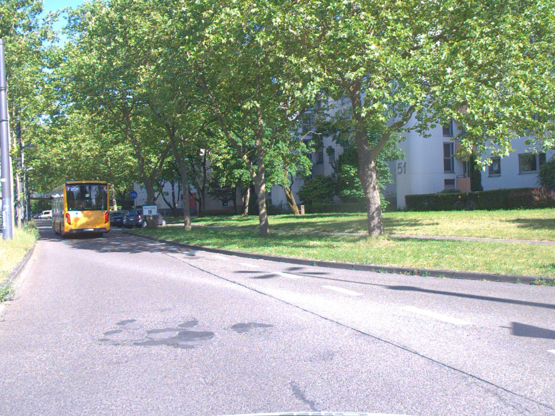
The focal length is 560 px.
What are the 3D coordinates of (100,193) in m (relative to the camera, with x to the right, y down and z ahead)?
(-10.25, -0.78, 32.76)

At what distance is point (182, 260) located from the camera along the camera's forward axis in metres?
17.6

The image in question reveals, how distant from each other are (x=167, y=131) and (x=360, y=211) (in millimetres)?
14863

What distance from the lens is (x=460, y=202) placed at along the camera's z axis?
37355 millimetres

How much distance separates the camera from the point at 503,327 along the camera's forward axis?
6.89m

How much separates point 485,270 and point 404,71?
606 cm

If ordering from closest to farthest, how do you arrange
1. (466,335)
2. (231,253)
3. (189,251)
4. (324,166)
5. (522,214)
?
(466,335), (231,253), (189,251), (522,214), (324,166)

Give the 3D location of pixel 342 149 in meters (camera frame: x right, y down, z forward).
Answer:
(6.69, -5.76, 57.47)

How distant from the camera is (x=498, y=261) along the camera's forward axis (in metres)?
12.7

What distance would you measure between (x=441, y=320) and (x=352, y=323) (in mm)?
1206

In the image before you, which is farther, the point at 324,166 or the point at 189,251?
the point at 324,166

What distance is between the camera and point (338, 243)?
19.7m

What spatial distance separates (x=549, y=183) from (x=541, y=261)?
24.8 metres

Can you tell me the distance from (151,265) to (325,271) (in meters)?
5.55

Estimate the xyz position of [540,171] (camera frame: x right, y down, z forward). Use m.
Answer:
(16.43, -2.15, 34.53)

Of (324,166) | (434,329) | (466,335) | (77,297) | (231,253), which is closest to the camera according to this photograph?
(466,335)

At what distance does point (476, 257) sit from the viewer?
1343cm

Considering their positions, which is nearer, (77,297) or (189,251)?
(77,297)

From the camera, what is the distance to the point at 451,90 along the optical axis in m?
14.2

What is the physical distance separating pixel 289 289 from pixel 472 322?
403cm

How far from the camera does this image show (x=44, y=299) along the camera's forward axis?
10.2m

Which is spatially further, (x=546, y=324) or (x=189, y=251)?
(x=189, y=251)

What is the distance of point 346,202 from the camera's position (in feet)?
160
